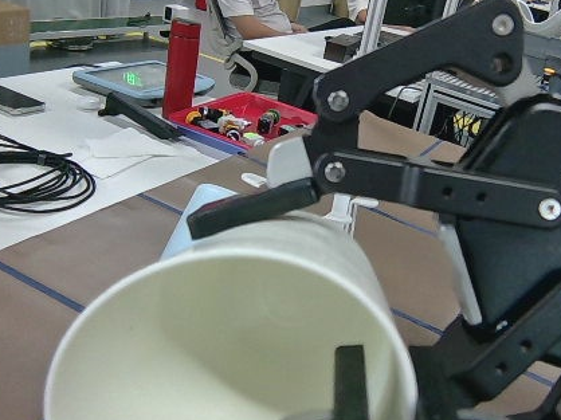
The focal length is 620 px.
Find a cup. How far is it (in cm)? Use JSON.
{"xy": [212, 344], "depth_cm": 20.2}
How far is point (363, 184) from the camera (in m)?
0.166
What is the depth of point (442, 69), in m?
0.169
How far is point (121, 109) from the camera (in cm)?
132.5
